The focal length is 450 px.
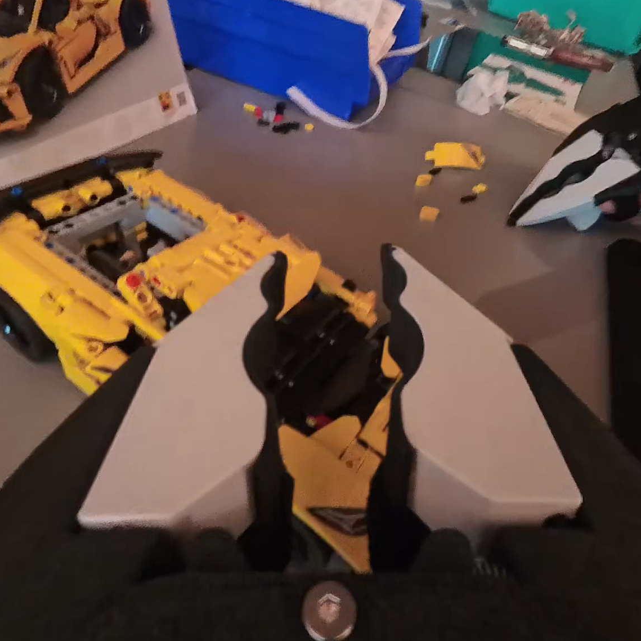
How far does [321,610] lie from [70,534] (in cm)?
3.5

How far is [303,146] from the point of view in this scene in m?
0.445

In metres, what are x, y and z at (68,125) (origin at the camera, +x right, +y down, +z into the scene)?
(-0.189, -0.150, 0.346)

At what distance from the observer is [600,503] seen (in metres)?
0.064

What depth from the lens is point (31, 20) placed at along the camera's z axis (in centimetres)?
30.1

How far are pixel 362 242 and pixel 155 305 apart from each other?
19.2cm

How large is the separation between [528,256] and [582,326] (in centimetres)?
8.0

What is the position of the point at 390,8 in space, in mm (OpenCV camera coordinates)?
(91, -396, 545)

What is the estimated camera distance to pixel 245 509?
7.2 centimetres

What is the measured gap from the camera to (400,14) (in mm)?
576

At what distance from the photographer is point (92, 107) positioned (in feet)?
1.179

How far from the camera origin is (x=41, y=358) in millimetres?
232

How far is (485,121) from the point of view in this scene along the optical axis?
58.1 centimetres

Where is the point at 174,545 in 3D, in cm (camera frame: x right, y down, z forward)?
(-2.0, 3.1, 6.6)

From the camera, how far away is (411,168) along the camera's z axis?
0.452 m
